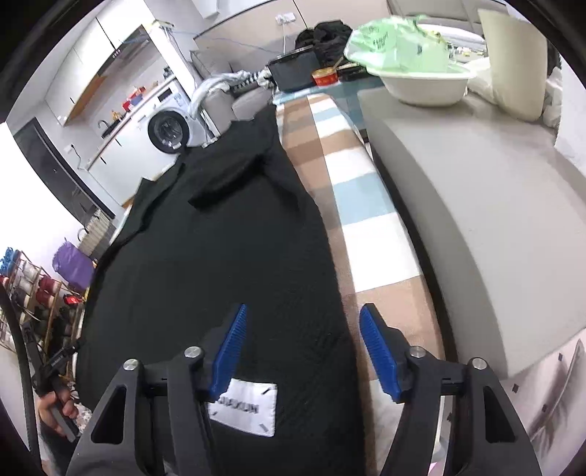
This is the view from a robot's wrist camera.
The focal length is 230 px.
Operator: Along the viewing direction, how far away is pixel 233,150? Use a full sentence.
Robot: Pixel 233,150 lies at roughly 36.6 cm from the camera.
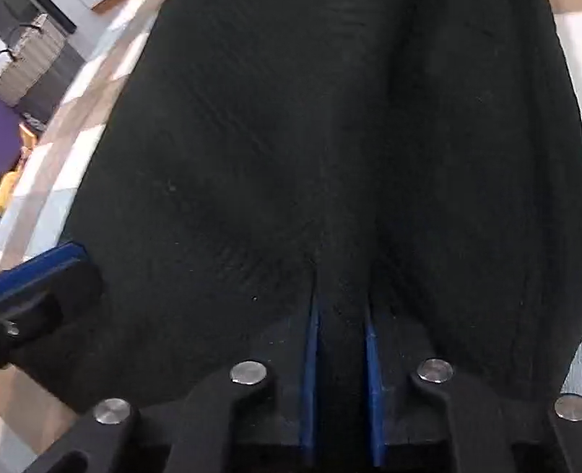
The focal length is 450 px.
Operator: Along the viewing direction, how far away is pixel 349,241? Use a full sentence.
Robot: Pixel 349,241 lies at roughly 12.9 cm from the camera.
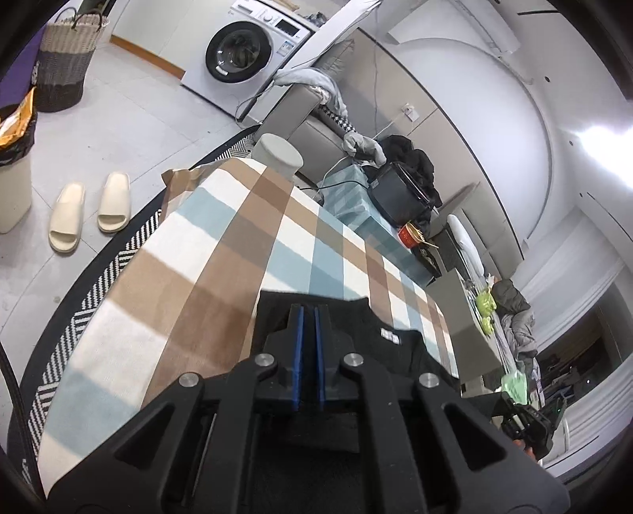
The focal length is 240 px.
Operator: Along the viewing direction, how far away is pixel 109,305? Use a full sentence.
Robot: Pixel 109,305 lies at roughly 14.1 cm from the camera.
